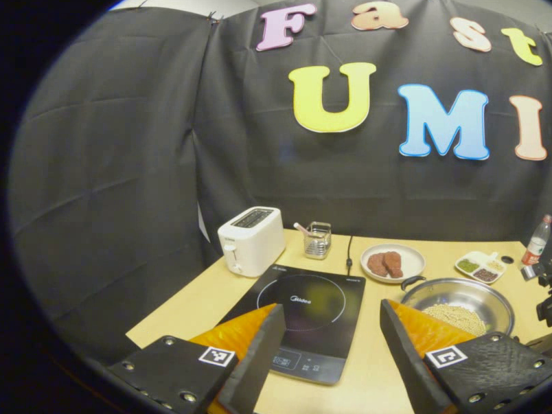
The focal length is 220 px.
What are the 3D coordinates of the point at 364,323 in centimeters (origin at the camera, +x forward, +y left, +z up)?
(42.8, -19.1, -32.3)

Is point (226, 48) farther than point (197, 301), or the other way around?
point (226, 48)

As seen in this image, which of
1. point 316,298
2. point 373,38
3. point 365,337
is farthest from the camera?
point 373,38

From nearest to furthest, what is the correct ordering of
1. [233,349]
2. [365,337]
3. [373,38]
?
[233,349] < [365,337] < [373,38]

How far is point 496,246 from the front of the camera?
0.536 m

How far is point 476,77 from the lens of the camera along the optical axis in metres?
0.435

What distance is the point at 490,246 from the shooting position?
1.825 feet

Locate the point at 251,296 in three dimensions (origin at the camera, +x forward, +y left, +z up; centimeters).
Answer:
(53.0, 7.6, -26.1)

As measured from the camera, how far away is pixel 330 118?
77.3cm

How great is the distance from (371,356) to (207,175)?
42.97 inches

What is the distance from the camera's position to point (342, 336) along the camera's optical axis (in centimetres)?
36.1

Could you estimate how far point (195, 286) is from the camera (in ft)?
2.147

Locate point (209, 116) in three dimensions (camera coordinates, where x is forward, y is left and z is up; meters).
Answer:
(1.005, 0.366, 0.506)

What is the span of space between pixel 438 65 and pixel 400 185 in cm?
60.4

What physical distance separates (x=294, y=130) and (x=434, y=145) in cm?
56.7

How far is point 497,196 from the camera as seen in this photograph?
552mm

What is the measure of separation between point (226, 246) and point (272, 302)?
0.800 ft

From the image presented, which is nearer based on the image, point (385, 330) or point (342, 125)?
point (385, 330)

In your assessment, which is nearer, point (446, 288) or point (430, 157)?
point (446, 288)

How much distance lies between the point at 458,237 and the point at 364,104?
0.755m

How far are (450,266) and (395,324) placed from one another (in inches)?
26.89

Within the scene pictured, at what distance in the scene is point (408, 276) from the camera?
54.5cm

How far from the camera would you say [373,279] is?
0.585 metres
